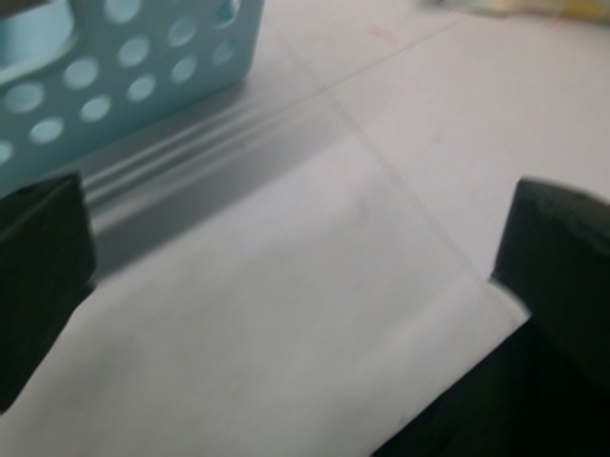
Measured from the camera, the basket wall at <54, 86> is 10 centimeters away.
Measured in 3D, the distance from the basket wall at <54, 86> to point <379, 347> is 12 centimeters.
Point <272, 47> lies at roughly 16 centimeters from the camera.
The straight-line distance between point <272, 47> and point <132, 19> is 8 centimeters.
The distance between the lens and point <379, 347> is 13 centimeters.
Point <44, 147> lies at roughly 12 centimeters from the camera.
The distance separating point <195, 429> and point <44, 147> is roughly 9 centimeters.
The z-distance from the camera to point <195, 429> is 11 centimeters.
